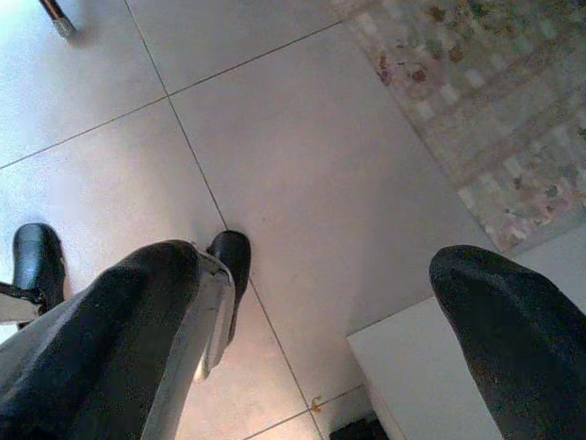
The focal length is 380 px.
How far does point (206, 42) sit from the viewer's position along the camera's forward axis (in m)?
0.626

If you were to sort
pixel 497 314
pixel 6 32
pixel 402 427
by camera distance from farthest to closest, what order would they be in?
pixel 6 32
pixel 402 427
pixel 497 314

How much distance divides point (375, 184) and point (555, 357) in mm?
591

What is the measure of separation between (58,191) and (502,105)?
2.482 ft

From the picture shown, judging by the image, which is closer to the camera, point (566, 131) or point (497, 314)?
point (497, 314)

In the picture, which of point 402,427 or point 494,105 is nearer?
point 402,427

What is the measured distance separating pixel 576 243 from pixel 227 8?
0.674 metres

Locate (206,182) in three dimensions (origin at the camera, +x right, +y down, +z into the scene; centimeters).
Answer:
(-14.2, -6.2, 62.4)

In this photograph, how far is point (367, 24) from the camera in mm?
639

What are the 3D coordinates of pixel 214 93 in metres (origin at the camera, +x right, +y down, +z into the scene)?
(-0.130, -0.209, 0.627)

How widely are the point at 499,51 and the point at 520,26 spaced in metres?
0.056

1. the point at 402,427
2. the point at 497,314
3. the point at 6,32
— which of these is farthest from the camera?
the point at 6,32

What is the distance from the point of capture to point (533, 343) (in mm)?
65

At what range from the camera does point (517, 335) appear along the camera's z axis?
0.226 feet

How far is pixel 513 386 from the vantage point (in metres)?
0.072

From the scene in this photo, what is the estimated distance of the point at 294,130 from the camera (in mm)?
632

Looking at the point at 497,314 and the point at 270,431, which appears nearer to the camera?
the point at 497,314

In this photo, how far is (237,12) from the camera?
629 mm

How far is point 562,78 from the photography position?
0.652 metres

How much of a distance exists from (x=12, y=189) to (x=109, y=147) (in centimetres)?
17.0

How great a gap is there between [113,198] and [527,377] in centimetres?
64.6

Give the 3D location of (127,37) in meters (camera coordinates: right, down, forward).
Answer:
(-0.273, -0.302, 0.621)

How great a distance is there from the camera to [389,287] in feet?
2.083
